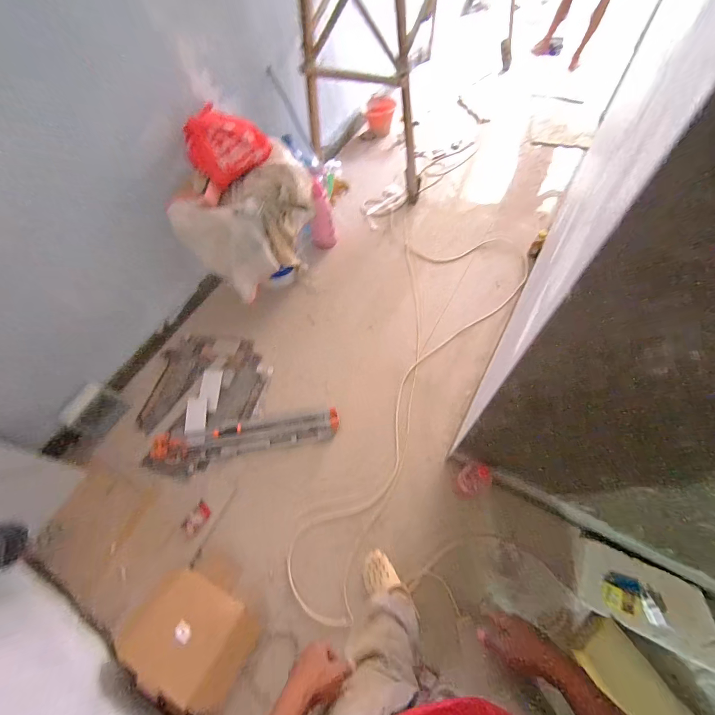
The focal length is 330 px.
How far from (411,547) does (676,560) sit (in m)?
0.821

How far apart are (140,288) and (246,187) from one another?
28.83 inches

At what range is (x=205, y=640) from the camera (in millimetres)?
1069

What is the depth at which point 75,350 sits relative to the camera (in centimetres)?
143.4

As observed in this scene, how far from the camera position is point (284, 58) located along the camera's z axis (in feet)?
5.596

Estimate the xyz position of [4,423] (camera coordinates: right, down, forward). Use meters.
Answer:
(-1.335, 0.248, 1.262)

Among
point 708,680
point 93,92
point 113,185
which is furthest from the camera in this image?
point 113,185

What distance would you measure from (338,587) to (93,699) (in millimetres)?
733

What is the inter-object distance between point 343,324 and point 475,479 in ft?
3.292

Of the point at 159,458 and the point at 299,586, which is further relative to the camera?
the point at 159,458

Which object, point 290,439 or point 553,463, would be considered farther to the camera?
point 290,439

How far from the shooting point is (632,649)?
0.981 meters

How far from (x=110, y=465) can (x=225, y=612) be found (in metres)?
0.806

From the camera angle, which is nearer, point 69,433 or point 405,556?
point 405,556

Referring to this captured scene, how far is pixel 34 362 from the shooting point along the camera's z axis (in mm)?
1313

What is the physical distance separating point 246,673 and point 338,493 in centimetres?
61.2

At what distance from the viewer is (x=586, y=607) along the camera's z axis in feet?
3.509

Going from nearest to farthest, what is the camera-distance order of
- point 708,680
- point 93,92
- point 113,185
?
1. point 708,680
2. point 93,92
3. point 113,185

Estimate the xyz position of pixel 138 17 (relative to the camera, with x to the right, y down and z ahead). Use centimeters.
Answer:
(-80.2, -124.4, 122.2)

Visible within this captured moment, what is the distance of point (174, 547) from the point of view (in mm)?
1290

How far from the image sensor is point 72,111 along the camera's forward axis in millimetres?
1175

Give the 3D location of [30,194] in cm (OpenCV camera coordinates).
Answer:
(-111.4, -55.6, 113.7)

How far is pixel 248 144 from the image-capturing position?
4.512 ft
